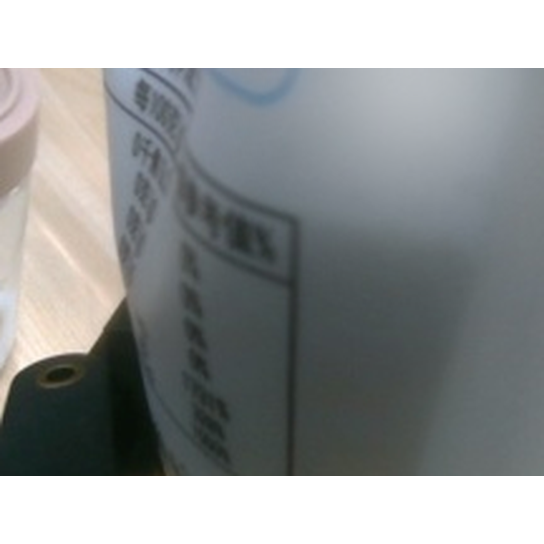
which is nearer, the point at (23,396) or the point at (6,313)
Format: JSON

{"value": "point at (23,396)"}

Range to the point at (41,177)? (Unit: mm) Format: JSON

{"value_mm": 261}

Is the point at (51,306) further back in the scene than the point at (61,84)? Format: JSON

{"value": false}

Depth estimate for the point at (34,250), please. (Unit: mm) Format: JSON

{"value_mm": 227}

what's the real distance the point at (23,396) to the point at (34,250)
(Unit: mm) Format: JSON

{"value_mm": 170}

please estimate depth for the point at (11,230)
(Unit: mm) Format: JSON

{"value_mm": 216}

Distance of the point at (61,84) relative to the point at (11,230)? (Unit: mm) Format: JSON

{"value_mm": 152}

